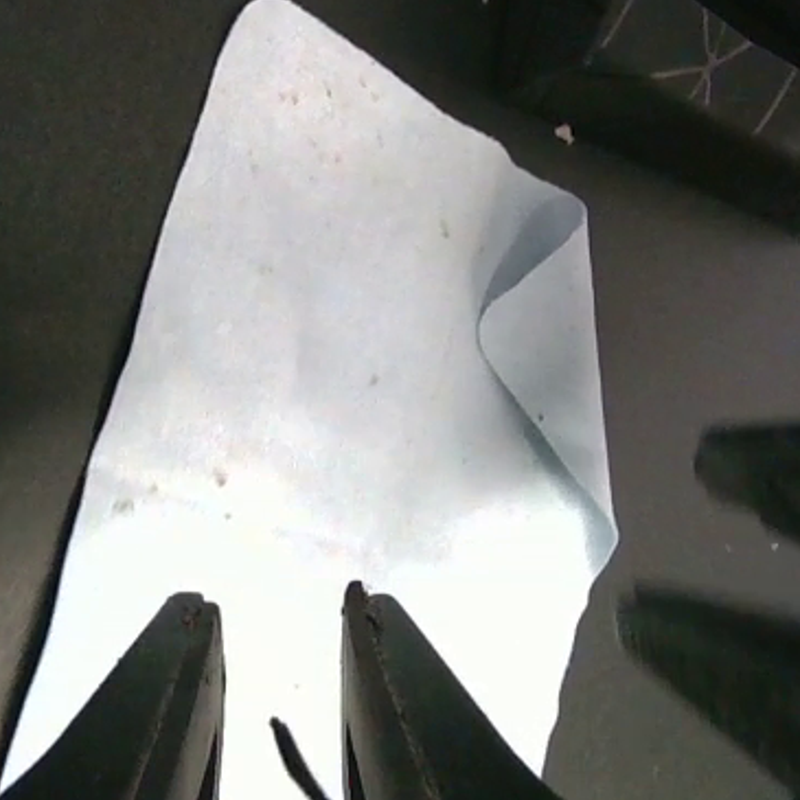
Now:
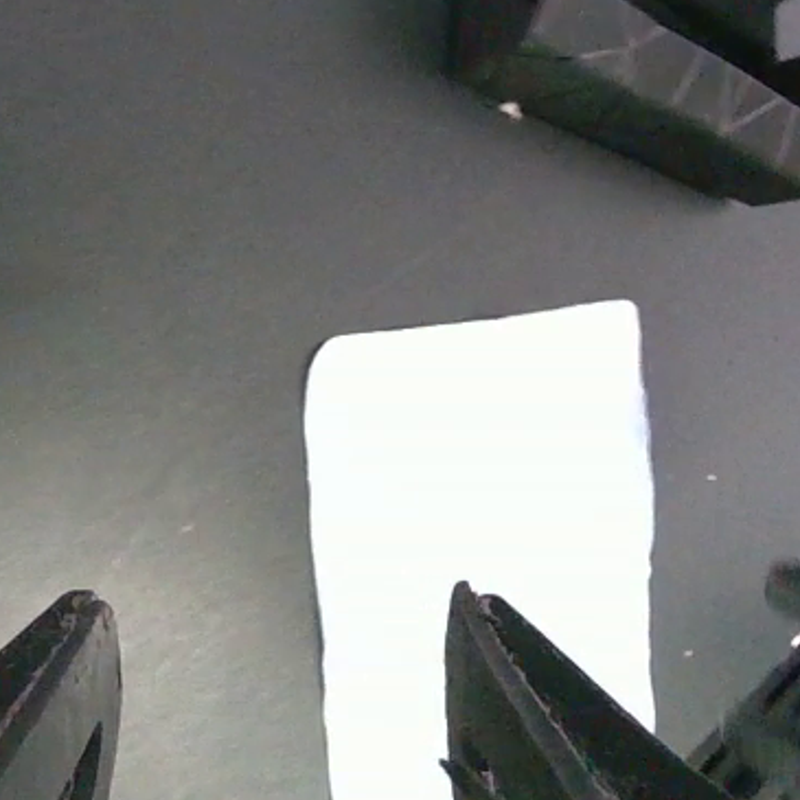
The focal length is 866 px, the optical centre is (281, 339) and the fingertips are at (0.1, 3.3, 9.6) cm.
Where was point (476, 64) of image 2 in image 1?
[527, 82]
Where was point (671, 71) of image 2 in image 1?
[757, 94]
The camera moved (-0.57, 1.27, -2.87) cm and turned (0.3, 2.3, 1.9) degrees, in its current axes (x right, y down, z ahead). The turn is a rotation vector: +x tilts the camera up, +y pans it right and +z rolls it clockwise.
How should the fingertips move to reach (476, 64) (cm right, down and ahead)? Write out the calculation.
Same point in image 1: (527, 82)
Lens distortion: small
Without the rotation = (527, 82) rotated by (-0.3, -2.3, -1.9) degrees = (481, 82)
Parallax in y = 82 − 64 = 18 px
Pixels from centre = 82 − 339 = -257 px
Depth = (focal length × move down − pixels from centre × move ahead) / parallax = (866 × 1.27 − (-257) × (-2.87)) / 18 = (1099.82 − 737.59) / 18 = 362.23 / 18 = 20.1 cm
Right of the camera = (x − centre x) × depth / focal length = (476 − 281) × 20.1 / 866 = 4.5 cm
Down from the camera = (y − centre y) × depth / focal length = (64 − 339) × 20.1 / 866 = -6.4 cm
From the fingertips = (right, down, depth) − fingertips = (4.5, -6.4, 20.1) − (0.1, 3.3, 9.6) = (4.4, -9.7, 10.5) cm
Would the fingertips close on that exact spot? no
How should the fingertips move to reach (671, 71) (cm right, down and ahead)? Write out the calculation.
Same point in image 1: (757, 94)
Lens distortion: small
Without the rotation = (757, 94) rotated by (-0.3, -2.3, -1.9) degrees = (704, 89)
Parallax in x = 704 − 671 = 33 px
Pixels from centre = 704 − 281 = 423 px
Depth = (focal length × move right − pixels from centre × move ahead) / parallax = (866 × (-0.57) − 423 × (-2.87)) / 33 = (-493.62 − (-1214.01)) / 33 = 720.39 / 33 = 21.8 cm
Right of the camera ≈ 9.9 cm
Down from the camera ≈ -6.8 cm
From the fingertips = (right, down, depth) − fingertips = (9.9, -6.8, 21.8) − (0.1, 3.3, 9.6) = (9.8, -10.1, 12.2) cm
Would the fingertips close on that exact spot? no
